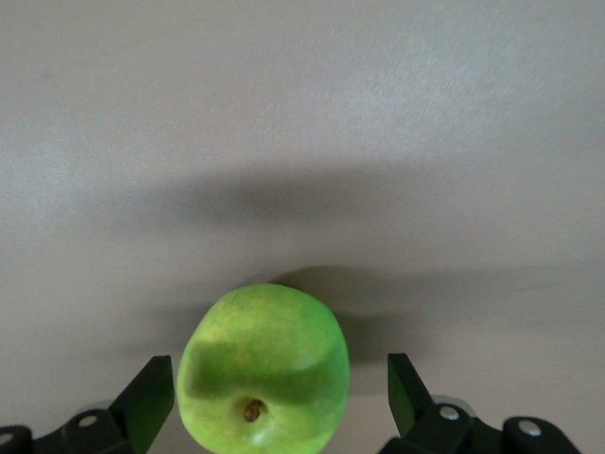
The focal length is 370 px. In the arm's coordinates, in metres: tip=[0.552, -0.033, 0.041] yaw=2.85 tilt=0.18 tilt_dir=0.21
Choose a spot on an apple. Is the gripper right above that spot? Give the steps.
Apple: pixel (263, 375)
Where the gripper would land: (280, 361)
Gap right in the picture ≈ -0.004 m
Gap up in the picture ≈ 0.002 m
Picture right, in the arm's axes = (cos(yaw), sin(yaw)) = (cos(2.85), sin(2.85)) = (-0.958, 0.287)
Picture up, in the arm's axes = (-sin(yaw), cos(yaw)) = (-0.287, -0.958)
Move = gap right × picture right + gap up × picture up = -0.004 × (-0.958, 0.287) + 0.002 × (-0.287, -0.958) = (0.003, -0.003) m
Target = tip + move = (0.552, -0.033) + (0.003, -0.003) = (0.555, -0.036) m
Length of the move = √(0.003² + (-0.003)²) = 0.004 m
Lined up (within 0.02 m)? 0.004 < 0.02, so yes
